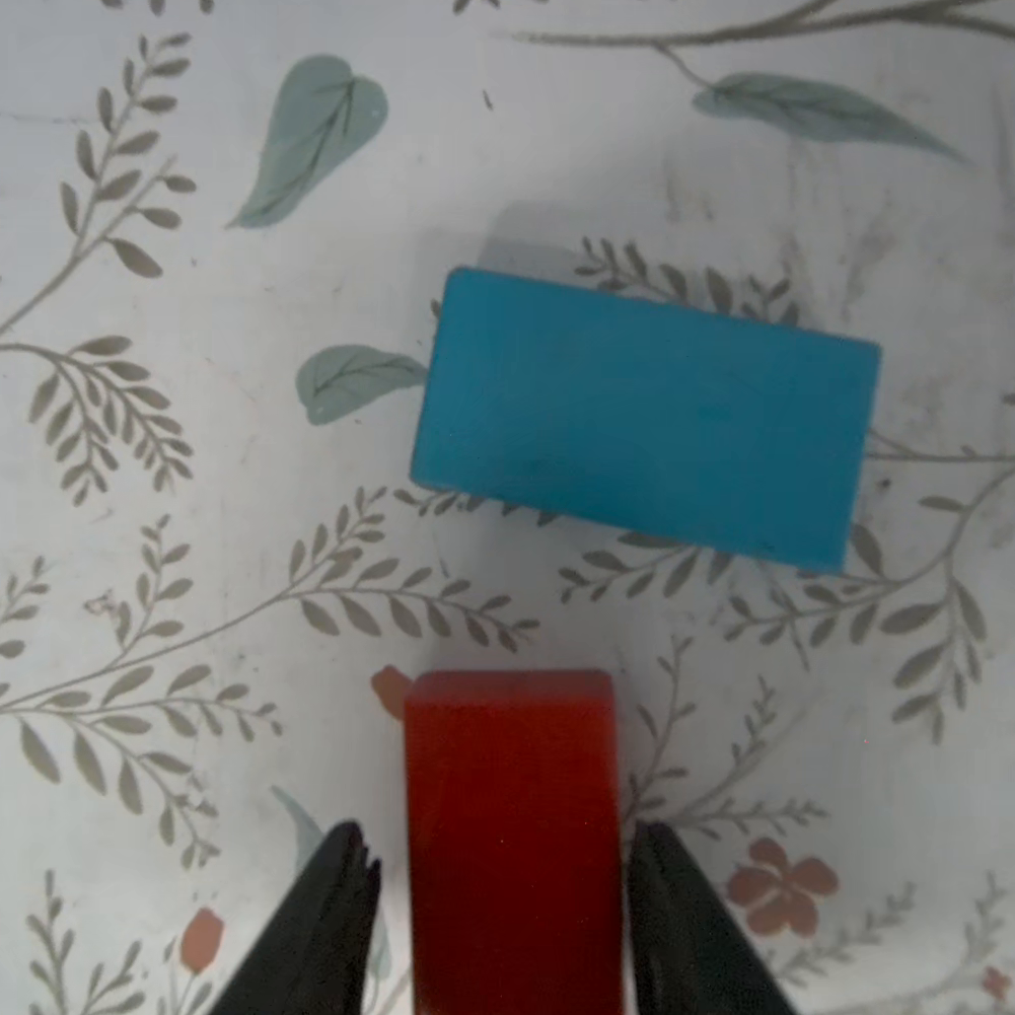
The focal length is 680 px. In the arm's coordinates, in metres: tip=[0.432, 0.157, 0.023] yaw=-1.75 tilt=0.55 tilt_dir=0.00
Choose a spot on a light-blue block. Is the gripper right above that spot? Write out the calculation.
Light-blue block: pixel (674, 422)
Spot straight below the gripper: (511, 861)
Gap right in the image ≈ 0.022 m
Gap up in the image ≈ 0.057 m
Image right, in the arm's axes = (cos(yaw), sin(yaw)) = (cos(-1.75), sin(-1.75)) = (-0.178, -0.984)
Image up, in the arm's axes = (-sin(yaw), cos(yaw)) = (0.984, -0.178)
Move = gap right × image right + gap up × image up = 0.022 × (-0.178, -0.984) + 0.057 × (0.984, -0.178) = (0.052, -0.032) m
Target = tip + move = (0.432, 0.157) + (0.052, -0.032) = (0.484, 0.125) m
Length of the move = √(0.052² + (-0.032)²) = 0.061 m
Lined up (within 0.02 m)? 0.061 ≥ 0.02, so no
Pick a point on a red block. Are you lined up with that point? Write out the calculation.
Red block: pixel (512, 739)
Spot straight below the gripper: (511, 861)
Gap right in the image ≈ 0.001 m
Gap up in the image ≈ 0.017 m
Image right, in the arm's axes = (cos(yaw), sin(yaw)) = (cos(-1.75), sin(-1.75)) = (-0.178, -0.984)
Image up, in the arm's axes = (-sin(yaw), cos(yaw)) = (0.984, -0.178)
Move = gap right × image right + gap up × image up = 0.001 × (-0.178, -0.984) + 0.017 × (0.984, -0.178) = (0.017, -0.004) m
Target = tip + move = (0.432, 0.157) + (0.017, -0.004) = (0.449, 0.153) m
Length of the move = √(0.017² + (-0.004)²) = 0.017 m
Lined up (within 0.02 m)? 0.017 < 0.02, so yes
